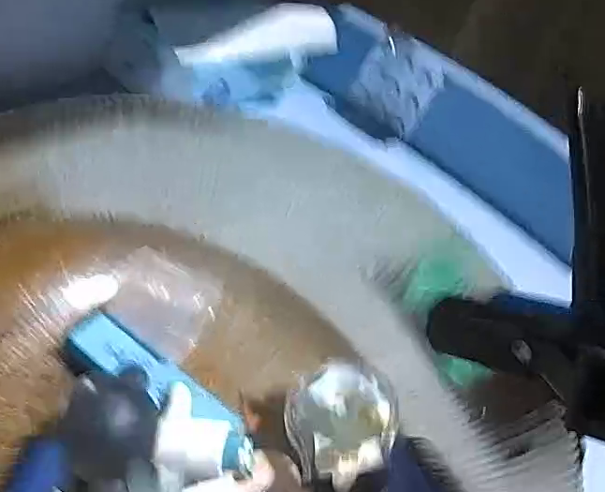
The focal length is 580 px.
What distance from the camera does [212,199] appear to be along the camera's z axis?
283 mm

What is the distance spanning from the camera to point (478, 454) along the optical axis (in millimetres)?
221

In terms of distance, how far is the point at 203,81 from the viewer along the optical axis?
37.7 cm

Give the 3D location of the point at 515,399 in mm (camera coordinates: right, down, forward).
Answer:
(89, 61, 220)

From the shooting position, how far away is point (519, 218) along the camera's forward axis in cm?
46.0

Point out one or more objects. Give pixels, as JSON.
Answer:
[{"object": "blue box", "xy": [120, 354]}]

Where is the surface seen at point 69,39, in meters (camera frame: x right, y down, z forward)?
(-0.157, -0.148, 0.362)

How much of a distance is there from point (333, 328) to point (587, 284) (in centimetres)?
12.9

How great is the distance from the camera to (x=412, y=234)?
268 mm

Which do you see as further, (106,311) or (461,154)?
(461,154)

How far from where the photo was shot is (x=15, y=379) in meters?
0.201

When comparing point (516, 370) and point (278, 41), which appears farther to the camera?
point (278, 41)

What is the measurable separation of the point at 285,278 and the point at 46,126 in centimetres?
14.1

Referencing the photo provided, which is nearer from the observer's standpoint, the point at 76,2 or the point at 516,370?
the point at 516,370

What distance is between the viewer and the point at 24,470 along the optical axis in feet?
0.300

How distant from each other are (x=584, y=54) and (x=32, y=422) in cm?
222.4

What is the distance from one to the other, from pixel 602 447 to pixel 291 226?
9.00 inches

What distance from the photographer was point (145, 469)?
0.173 m
